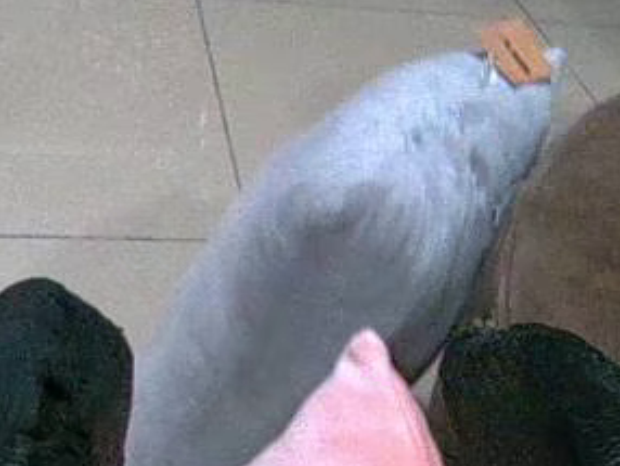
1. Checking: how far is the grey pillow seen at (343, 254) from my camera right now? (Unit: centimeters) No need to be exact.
around 44 centimeters
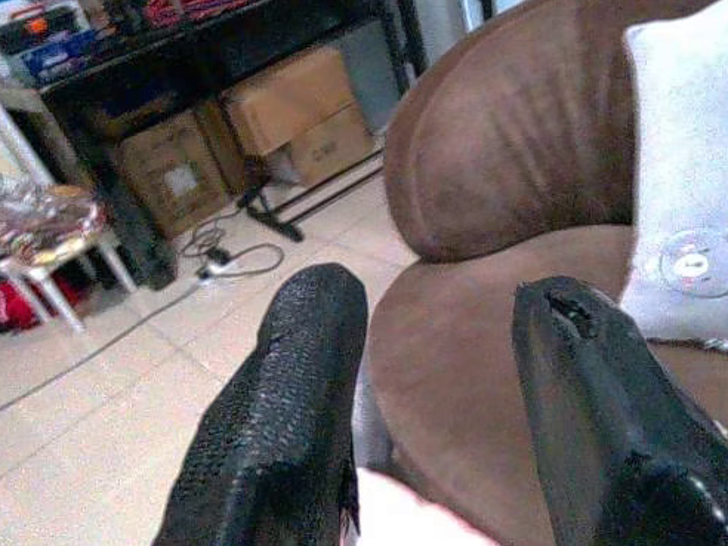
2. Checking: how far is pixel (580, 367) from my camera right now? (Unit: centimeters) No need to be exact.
around 8 centimeters
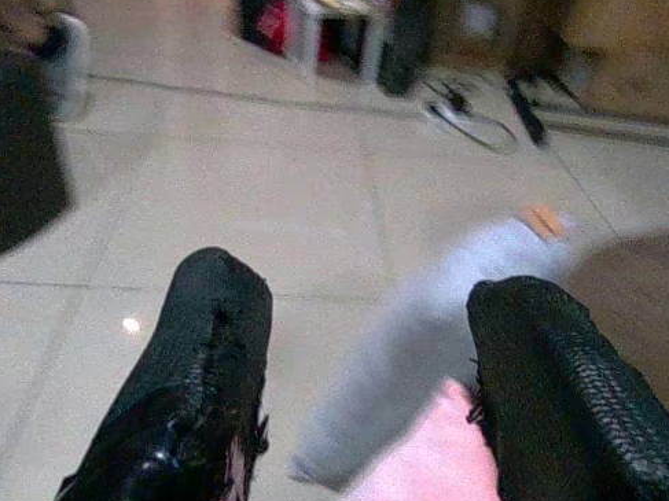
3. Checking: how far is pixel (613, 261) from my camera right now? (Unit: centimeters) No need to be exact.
around 58 centimeters
